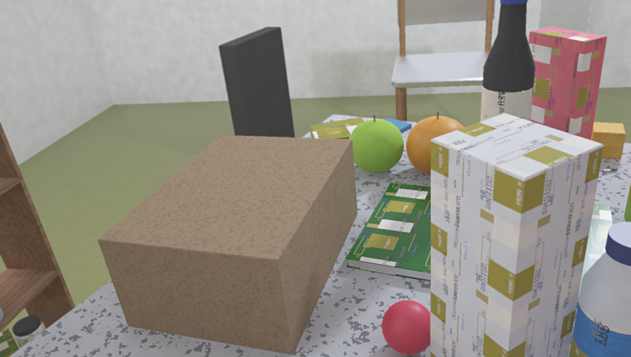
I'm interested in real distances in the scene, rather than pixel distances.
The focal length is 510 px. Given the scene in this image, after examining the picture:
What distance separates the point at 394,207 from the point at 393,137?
11.5 centimetres

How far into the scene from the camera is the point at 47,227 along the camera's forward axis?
2.220 metres

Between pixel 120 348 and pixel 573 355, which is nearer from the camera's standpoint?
pixel 573 355

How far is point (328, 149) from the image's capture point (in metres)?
0.556

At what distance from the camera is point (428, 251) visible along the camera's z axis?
0.519 m

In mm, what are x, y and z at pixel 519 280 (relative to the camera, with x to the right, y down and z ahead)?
(118, 59, 296)

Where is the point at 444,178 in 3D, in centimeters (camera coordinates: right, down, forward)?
(8.1, 0.0, 32.1)

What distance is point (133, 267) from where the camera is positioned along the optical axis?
43.9cm

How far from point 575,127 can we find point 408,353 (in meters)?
0.413

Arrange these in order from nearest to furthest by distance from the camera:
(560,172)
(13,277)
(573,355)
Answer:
(560,172) → (573,355) → (13,277)

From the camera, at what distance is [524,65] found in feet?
1.965

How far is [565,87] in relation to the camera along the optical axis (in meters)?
0.645

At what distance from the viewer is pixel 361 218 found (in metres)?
0.610

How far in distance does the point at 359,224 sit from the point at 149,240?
0.257 metres

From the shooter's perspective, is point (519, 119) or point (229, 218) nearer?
point (519, 119)

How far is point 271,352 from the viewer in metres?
0.434

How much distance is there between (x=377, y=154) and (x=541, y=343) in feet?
1.209
